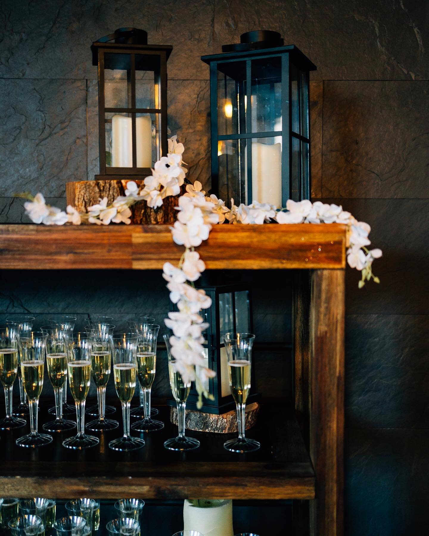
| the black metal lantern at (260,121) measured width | 0.18 meters |
